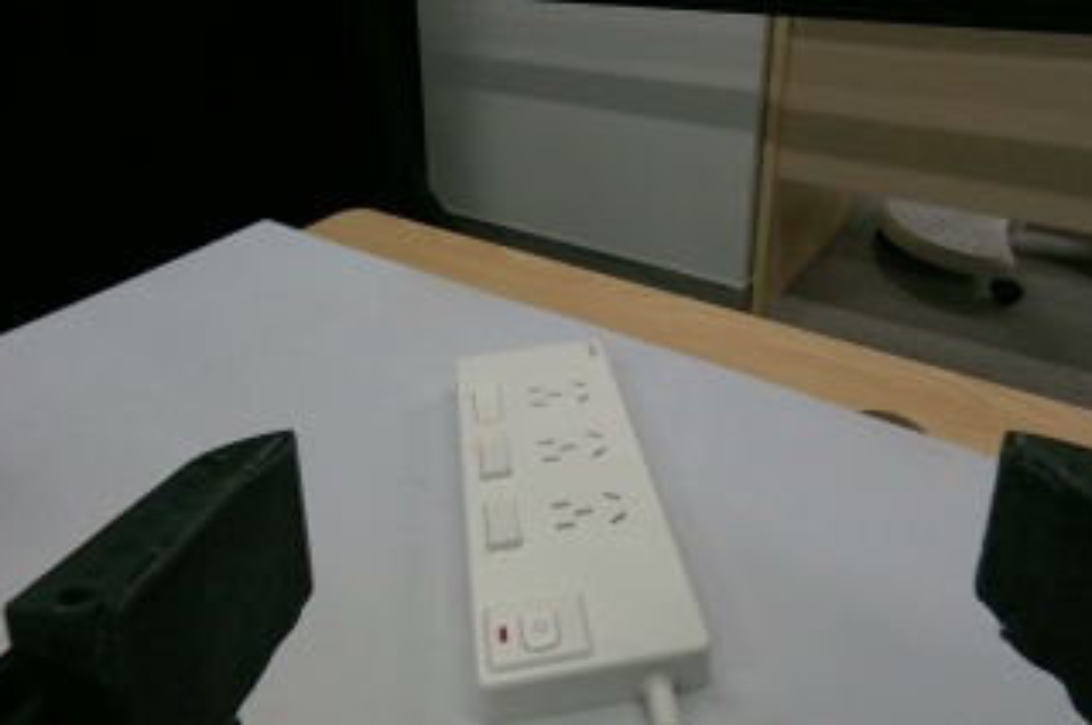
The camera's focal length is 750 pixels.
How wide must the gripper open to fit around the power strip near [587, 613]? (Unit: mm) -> 83 millimetres
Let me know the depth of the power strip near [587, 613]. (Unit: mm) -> 282 millimetres
